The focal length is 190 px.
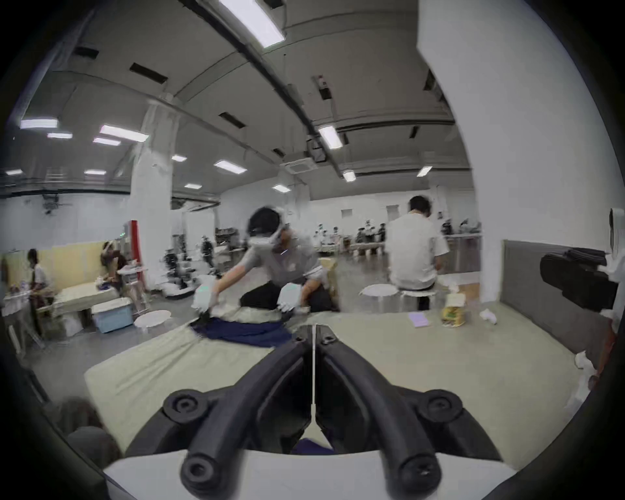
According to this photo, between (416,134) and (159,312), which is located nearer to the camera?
(159,312)

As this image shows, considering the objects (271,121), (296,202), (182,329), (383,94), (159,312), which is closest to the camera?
(182,329)

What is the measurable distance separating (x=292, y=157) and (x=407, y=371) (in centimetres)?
599.5

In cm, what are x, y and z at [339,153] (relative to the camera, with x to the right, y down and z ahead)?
(129.8, -479.7, 826.0)

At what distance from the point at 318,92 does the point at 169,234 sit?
18.604ft

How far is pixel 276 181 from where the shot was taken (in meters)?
9.342

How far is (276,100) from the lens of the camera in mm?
4388

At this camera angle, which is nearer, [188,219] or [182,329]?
[182,329]

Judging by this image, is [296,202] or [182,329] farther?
[296,202]

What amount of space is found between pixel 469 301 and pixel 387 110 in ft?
21.064

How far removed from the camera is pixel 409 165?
7.855 metres

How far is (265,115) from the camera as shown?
5.075 m

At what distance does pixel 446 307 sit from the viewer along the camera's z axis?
0.718 m

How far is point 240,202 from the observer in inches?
389.27

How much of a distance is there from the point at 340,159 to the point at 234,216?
675.4 cm

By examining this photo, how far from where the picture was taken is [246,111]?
4.703 m

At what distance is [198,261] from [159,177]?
2.304 m

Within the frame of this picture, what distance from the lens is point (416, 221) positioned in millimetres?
1239

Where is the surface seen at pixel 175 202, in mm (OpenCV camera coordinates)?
(-7274, -2516, 7830)

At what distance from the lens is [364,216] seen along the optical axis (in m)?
8.417

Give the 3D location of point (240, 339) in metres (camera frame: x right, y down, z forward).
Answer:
(-0.339, 0.419, 0.763)

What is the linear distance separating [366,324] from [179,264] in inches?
144.99

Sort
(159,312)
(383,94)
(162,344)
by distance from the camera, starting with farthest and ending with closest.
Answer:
(383,94)
(159,312)
(162,344)
